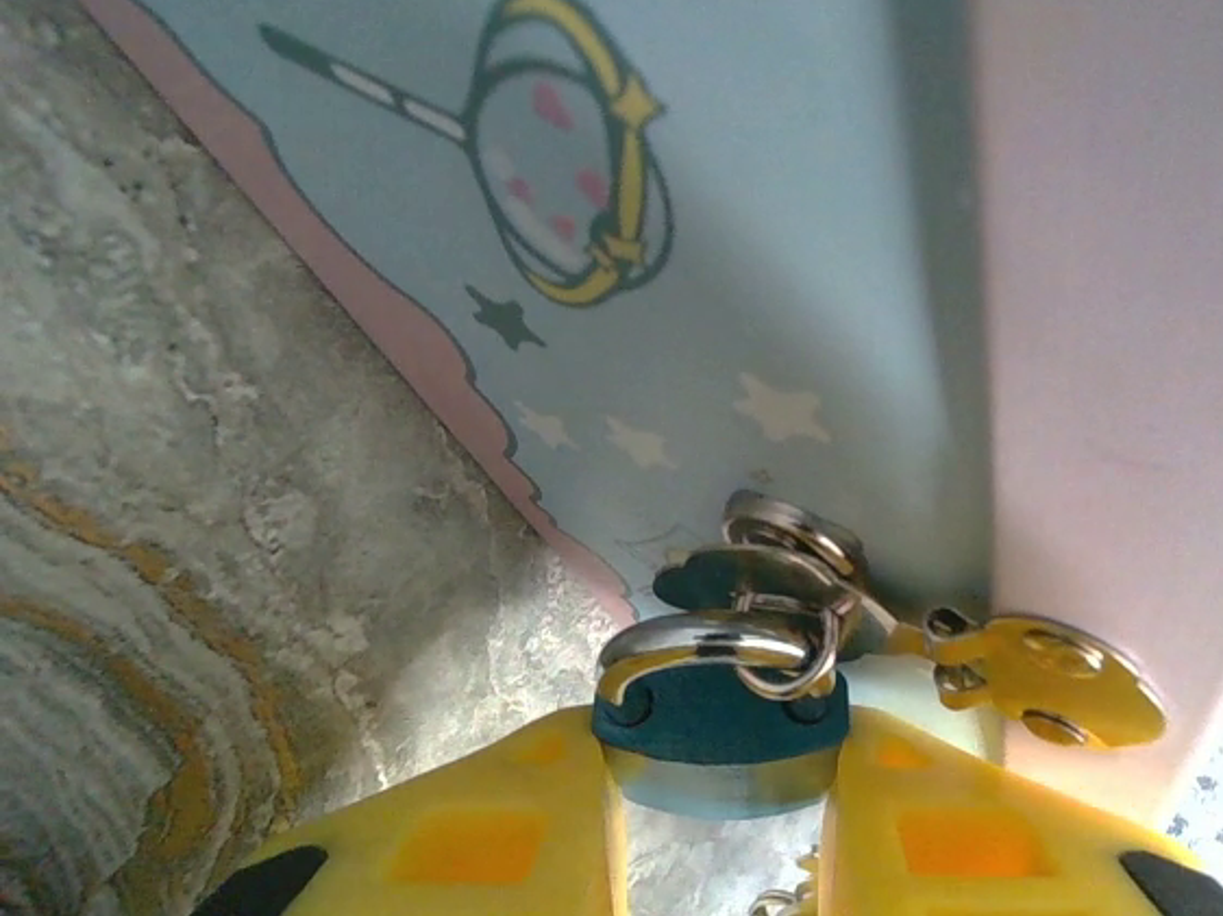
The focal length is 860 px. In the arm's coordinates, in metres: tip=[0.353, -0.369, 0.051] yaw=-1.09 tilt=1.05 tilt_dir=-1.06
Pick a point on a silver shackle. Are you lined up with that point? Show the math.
Silver shackle: pixel (701, 645)
Where the gripper would land if lowered straight down: (494, 667)
Gap right in the image: about -0.007 m, ignoring height (the point only appears right of the landing spot because of the viewpoint)
Gap up in the image: about 0.023 m
Image right, in the arm's axes = (cos(yaw), sin(yaw)) = (cos(-1.09), sin(-1.09)) = (0.462, -0.887)
Image up, in the arm's axes = (-sin(yaw), cos(yaw)) = (0.887, 0.462)
Move = gap right * image right + gap up * image up = -0.007 * (0.462, -0.887) + 0.023 * (0.887, 0.462) = (0.017, 0.017) m
Target = tip + move = (0.353, -0.369) + (0.017, 0.017) = (0.370, -0.352) m
Length of the move = sqrt(0.017^2 + 0.017^2) = 0.024 m
Lined up (within 0.02 m)? 0.024 >= 0.02, so no
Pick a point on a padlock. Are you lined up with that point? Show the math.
Padlock: pixel (719, 729)
Where the gripper would land if lowered straight down: (494, 667)
Gap right in the image: about -0.006 m, ignoring height (the point only appears right of the landing spot because of the viewpoint)
Gap up in the image: about 0.012 m, ignoring height (the point only appears below the landing spot because of the viewpoint)
Image right, in the arm's axes = (cos(yaw), sin(yaw)) = (cos(-1.09), sin(-1.09)) = (0.462, -0.887)
Image up, in the arm's axes = (-sin(yaw), cos(yaw)) = (0.887, 0.462)
Move = gap right * image right + gap up * image up = -0.006 * (0.462, -0.887) + 0.012 * (0.887, 0.462) = (0.008, 0.011) m
Target = tip + move = (0.353, -0.369) + (0.008, 0.011) = (0.361, -0.358) m
Length of the move = sqrt(0.008^2 + 0.011^2) = 0.014 m
Lined up (within 0.02 m)? 0.014 < 0.02, so yes
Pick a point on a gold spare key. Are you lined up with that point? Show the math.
Gold spare key: pixel (1063, 682)
Where the gripper would land if lowered straight down: (494, 667)
Gap right in the image: about 0.000 m
Gap up in the image: about 0.025 m
Image right, in the arm's axes = (cos(yaw), sin(yaw)) = (cos(-1.09), sin(-1.09)) = (0.462, -0.887)
Image up, in the arm's axes = (-sin(yaw), cos(yaw)) = (0.887, 0.462)
Move = gap right * image right + gap up * image up = 0.000 * (0.462, -0.887) + 0.025 * (0.887, 0.462) = (0.022, 0.012) m
Target = tip + move = (0.353, -0.369) + (0.022, 0.012) = (0.375, -0.357) m
Length of the move = sqrt(0.022^2 + 0.012^2) = 0.025 m
Lined up (within 0.02 m)? 0.025 >= 0.02, so no
